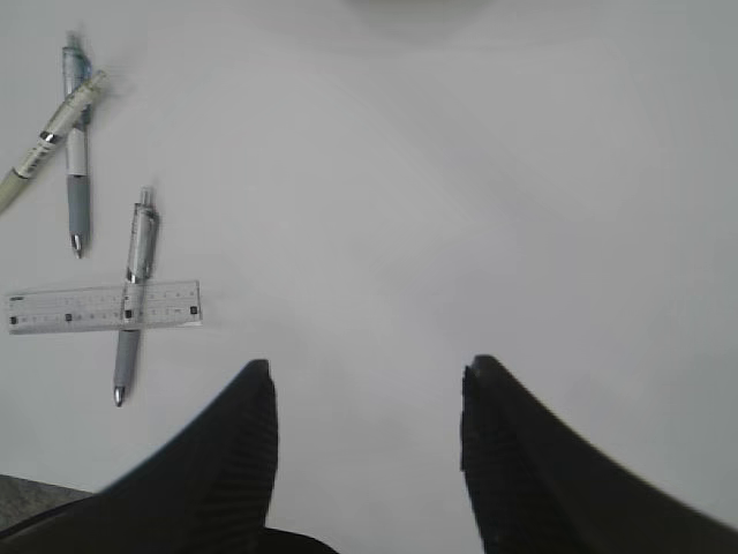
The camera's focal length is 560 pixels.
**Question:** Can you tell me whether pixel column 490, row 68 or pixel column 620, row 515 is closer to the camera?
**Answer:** pixel column 620, row 515

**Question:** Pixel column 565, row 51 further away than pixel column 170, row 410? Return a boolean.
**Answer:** false

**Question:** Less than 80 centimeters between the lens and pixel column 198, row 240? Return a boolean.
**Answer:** true

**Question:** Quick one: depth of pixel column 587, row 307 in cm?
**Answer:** 33.0

